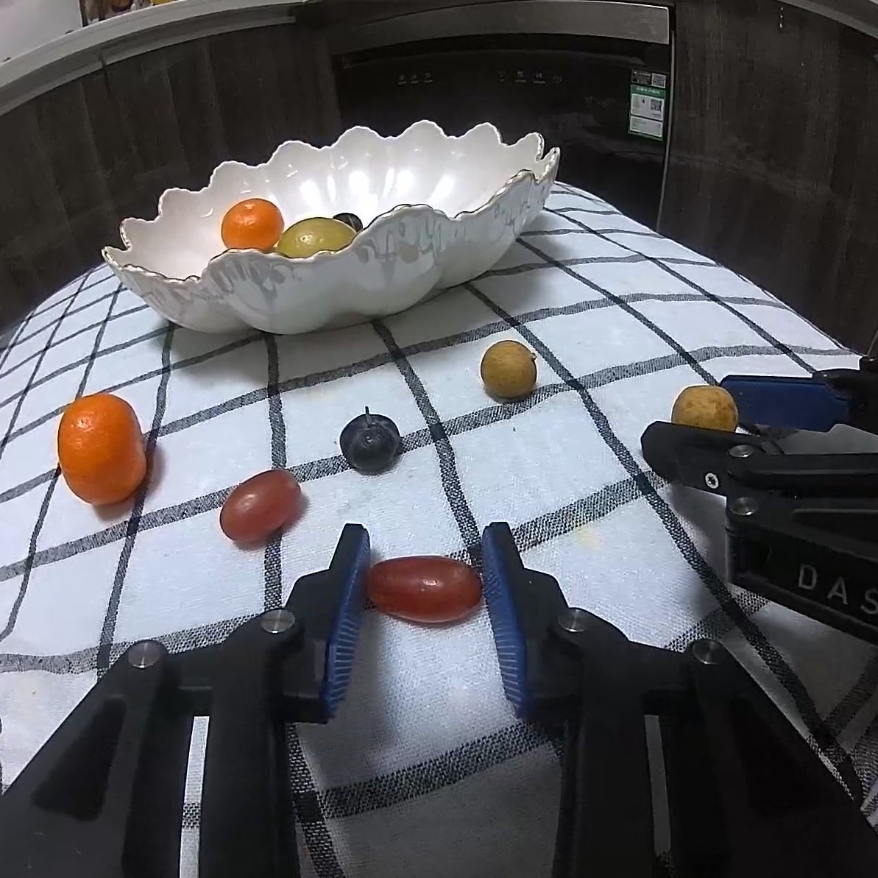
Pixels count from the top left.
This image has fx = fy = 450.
Q: narrower than 0.008 metres, the dark grape at (369, 442)? Answer yes or no.
A: no
Q: Could you check which is nearer to the camera, the black appliance or the white scalloped bowl?
A: the white scalloped bowl
Q: Could you estimate how far the dark grape at (369, 442) is from the camera?
A: 0.152 metres
Q: Which is further into the scene, the speckled tan longan or the yellow-green fruit?
A: the yellow-green fruit
Q: distance from camera to the red grape at (423, 589)?
A: 0.108 metres
